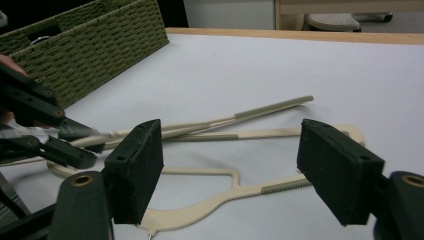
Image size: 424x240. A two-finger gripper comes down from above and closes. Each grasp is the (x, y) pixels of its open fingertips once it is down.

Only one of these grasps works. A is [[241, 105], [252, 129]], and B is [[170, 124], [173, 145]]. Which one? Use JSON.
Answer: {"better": "A", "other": "off_balance"}

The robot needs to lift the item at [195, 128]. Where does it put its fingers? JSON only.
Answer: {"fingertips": [[235, 112], [241, 125]]}

